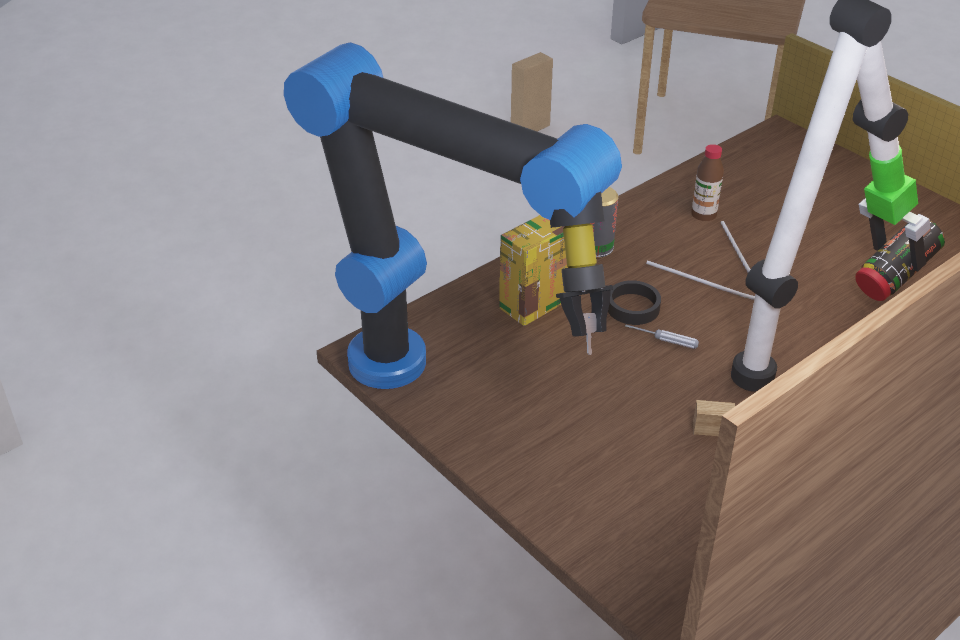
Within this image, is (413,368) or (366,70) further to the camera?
(413,368)

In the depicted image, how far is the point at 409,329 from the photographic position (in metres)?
1.937

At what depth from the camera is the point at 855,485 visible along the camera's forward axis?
1507 mm

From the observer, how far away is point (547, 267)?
6.421ft

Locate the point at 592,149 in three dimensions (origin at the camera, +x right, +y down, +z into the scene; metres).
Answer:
(0.149, -0.225, 1.556)

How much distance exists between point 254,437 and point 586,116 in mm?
1703

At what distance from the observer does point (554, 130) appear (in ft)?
12.427

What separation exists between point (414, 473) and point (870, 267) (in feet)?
3.771

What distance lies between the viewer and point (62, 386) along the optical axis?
9.396ft

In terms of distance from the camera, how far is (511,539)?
98.56 inches

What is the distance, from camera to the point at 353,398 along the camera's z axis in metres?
2.834

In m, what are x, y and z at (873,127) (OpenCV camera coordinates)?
(0.572, -0.280, 1.714)

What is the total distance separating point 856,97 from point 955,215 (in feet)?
1.019

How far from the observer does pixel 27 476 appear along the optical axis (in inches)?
103.88

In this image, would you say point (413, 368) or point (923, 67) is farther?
point (923, 67)

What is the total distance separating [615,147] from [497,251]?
1.711 meters

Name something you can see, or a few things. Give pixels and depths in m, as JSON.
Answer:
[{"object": "screwdriver", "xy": [671, 337], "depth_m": 1.955}]

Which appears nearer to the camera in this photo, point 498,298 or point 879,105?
point 879,105
